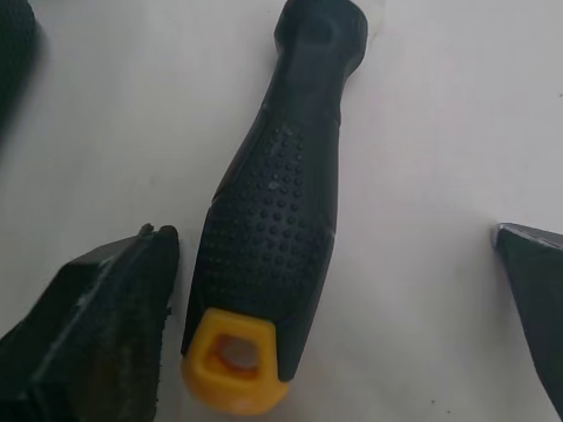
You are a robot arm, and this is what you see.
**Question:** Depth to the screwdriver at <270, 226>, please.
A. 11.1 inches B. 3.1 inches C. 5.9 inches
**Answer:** B

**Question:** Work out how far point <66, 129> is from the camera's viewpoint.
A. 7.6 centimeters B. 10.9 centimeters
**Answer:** B

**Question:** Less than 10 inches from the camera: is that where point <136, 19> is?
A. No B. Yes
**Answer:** B

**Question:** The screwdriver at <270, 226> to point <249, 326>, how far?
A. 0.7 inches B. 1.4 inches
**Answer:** A

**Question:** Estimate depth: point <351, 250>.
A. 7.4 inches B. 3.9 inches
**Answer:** B

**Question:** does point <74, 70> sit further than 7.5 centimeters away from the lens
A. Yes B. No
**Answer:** A

